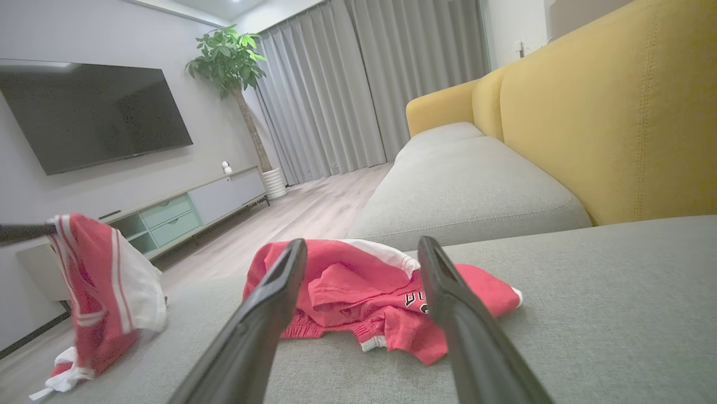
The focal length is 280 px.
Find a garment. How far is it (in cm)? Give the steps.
Position in the image: (94, 292)
Endpoints: (106, 369), (108, 226)
Size in the image = √((108 - 106)² + (369 - 226)²) = 143 px
Physical size ≈ 21.1 cm
Distance from the camera = focal length × physical size / size in the image = 280 × 21.1 / 143 = 41.3 cm
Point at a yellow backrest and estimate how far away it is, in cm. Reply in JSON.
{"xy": [617, 111], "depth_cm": 45.6}
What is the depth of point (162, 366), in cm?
35.4
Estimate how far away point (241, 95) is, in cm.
337.4
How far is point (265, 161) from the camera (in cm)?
362.5
